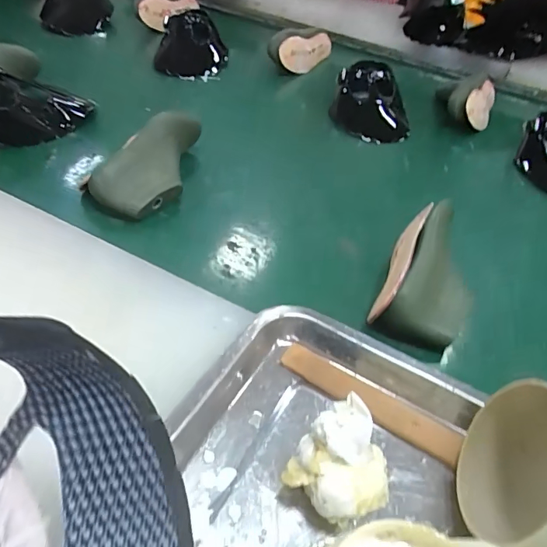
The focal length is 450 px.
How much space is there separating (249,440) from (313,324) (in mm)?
100

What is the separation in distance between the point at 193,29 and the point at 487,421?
33.21 inches

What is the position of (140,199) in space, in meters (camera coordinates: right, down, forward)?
(-0.153, -0.085, 0.520)

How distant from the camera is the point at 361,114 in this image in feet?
2.537

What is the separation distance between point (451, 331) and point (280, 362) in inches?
7.05

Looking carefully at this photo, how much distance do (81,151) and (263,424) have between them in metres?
0.503

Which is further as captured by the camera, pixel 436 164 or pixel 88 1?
pixel 88 1

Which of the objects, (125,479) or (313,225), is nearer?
(125,479)

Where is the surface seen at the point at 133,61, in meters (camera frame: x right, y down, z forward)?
(-0.302, -0.456, 0.973)

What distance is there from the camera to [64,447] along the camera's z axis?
0.187 meters

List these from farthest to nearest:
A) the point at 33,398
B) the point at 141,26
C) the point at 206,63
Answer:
the point at 141,26 > the point at 206,63 > the point at 33,398

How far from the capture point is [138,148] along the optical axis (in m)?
0.559

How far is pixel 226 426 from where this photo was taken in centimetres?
30.2

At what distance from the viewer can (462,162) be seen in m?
0.675

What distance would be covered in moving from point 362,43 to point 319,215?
1.846 ft

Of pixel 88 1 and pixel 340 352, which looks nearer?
pixel 340 352

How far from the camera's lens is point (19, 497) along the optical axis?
185 millimetres

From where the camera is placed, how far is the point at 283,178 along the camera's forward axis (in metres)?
0.675

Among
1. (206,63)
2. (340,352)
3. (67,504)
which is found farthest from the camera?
(206,63)

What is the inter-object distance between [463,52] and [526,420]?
2.801ft

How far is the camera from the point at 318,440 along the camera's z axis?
256mm

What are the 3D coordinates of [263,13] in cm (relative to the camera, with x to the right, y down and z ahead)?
(-2.4, -59.7, 103.7)

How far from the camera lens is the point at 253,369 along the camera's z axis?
334mm
